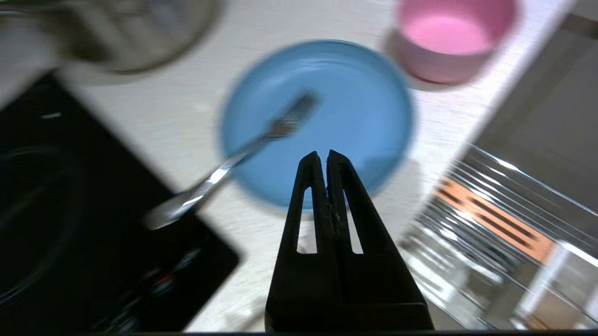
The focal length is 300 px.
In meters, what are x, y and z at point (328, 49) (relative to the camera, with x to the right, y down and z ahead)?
(0.034, -0.139, 0.339)

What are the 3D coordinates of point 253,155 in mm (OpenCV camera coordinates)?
(-46, -18, 312)

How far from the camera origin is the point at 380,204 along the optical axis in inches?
11.00

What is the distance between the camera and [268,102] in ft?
1.096

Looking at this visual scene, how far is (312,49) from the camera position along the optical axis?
1.129 feet

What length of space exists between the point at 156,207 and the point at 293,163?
15.3cm

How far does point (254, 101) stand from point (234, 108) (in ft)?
0.077

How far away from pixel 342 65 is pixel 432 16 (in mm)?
114

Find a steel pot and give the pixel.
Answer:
(136, 32)

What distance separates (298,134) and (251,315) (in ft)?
0.581

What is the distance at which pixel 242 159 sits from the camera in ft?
1.022

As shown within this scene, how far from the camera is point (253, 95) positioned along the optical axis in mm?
339

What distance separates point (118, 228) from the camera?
314 mm

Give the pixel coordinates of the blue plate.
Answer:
(355, 116)

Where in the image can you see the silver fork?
(233,160)

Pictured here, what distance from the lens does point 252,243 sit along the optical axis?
11.26 inches

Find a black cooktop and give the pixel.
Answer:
(69,209)

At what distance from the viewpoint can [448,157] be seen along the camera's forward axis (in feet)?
0.935
